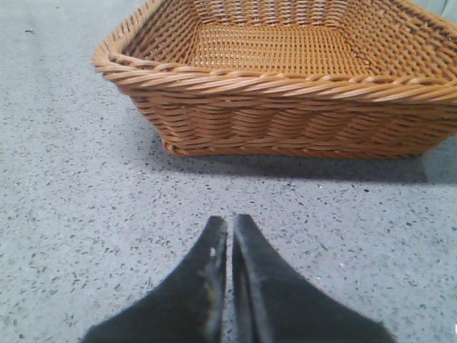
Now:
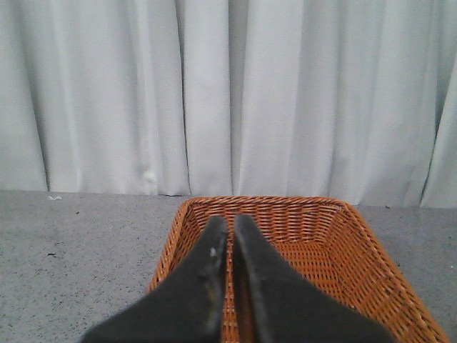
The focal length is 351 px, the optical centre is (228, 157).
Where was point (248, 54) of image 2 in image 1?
out of view
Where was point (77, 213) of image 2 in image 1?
[57, 7]
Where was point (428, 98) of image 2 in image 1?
out of view
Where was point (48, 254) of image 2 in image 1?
[26, 32]
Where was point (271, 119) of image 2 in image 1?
out of view
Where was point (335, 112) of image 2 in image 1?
out of view
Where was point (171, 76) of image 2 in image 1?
out of view
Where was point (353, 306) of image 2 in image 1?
[367, 63]
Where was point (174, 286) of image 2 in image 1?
on the gripper
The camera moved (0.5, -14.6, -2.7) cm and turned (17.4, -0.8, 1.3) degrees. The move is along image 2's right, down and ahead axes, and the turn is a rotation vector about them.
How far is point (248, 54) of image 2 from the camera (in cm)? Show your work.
In image 1: out of view, so can't triangulate
Depth by eye ≈ 60.0 cm
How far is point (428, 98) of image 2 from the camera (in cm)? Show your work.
In image 1: out of view, so can't triangulate
Depth by eye ≈ 58.7 cm
